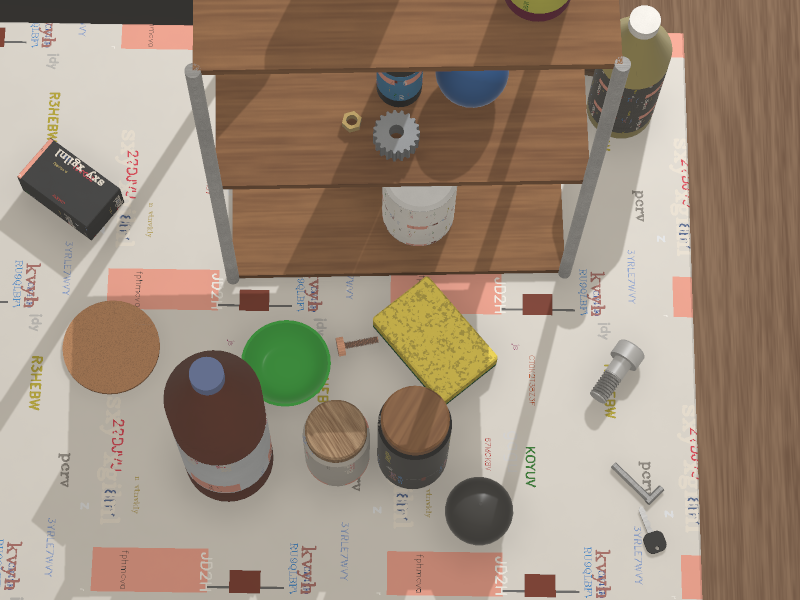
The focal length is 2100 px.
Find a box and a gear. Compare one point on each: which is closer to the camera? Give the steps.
Box: pixel (71, 189), depth ≈ 213.2 cm
Gear: pixel (392, 127), depth ≈ 190.0 cm
Compare the depths: 190.0 < 213.2
Answer: gear
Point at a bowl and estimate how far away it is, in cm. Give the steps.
Pixel: (288, 362)
Edge pixels: (269, 324), (309, 399)
Size in pixels = √((309 − 269)² + (399 − 324)²) = 85 px
Physical size ≈ 8.8 cm
Distance from the camera = focal length × physical size / size in pixels = 2100 × 8.8 / 85 = 217.4 cm
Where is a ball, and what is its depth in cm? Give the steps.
Pixel: (479, 511)
Edge pixels: (445, 511), (512, 511)
Size in pixels = 512 − 445 = 67 px
Physical size ≈ 6.5 cm
Distance from the camera = focal length × physical size / size in pixels = 2100 × 6.5 / 67 = 203.7 cm
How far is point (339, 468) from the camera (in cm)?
200.5
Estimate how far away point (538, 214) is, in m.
2.17
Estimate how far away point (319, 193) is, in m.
2.17
